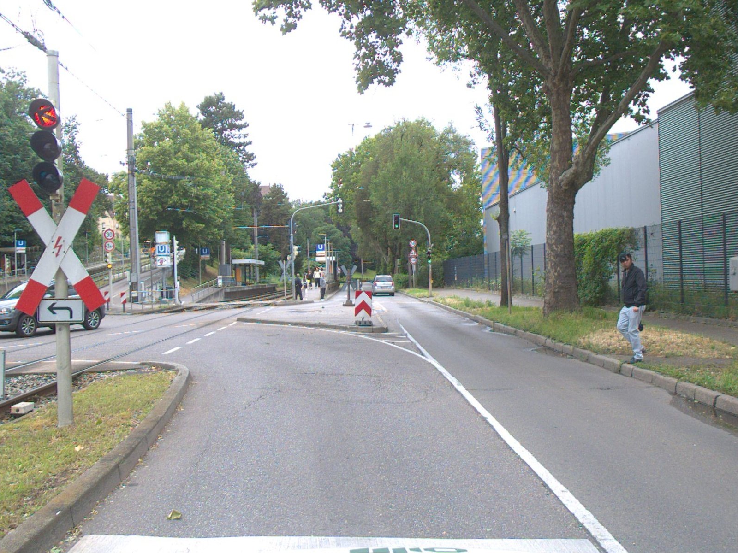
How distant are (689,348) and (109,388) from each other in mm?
9978

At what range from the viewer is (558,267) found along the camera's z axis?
19.2m

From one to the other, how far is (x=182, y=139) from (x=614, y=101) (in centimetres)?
4696

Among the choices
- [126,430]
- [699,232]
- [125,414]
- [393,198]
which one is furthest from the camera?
[393,198]

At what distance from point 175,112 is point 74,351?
4600 centimetres

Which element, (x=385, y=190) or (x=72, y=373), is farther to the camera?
(x=385, y=190)

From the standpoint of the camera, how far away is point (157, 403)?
8291 millimetres

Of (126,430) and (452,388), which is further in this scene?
(452,388)

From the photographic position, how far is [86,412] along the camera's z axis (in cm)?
775

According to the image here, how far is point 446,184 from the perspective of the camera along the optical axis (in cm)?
7601

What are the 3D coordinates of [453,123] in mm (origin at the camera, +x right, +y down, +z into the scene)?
(8598, -14895, 75698)

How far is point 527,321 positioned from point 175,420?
48.4ft

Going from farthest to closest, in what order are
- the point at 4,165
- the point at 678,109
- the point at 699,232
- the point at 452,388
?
the point at 4,165 > the point at 678,109 > the point at 699,232 > the point at 452,388

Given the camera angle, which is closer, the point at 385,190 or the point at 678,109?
the point at 678,109

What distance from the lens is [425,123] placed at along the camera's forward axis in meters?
76.3

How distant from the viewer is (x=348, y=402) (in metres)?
9.08

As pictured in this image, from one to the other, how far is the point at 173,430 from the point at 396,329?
1536cm

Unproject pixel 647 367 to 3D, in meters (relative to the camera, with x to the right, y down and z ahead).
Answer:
(4.43, 1.37, 11.83)

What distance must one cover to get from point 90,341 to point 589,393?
14.1m

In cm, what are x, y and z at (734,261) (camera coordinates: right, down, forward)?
(550, -22, 1118)

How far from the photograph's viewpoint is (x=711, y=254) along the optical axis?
19.0 meters

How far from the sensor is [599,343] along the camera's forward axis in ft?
48.4

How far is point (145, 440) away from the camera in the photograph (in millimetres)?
6418
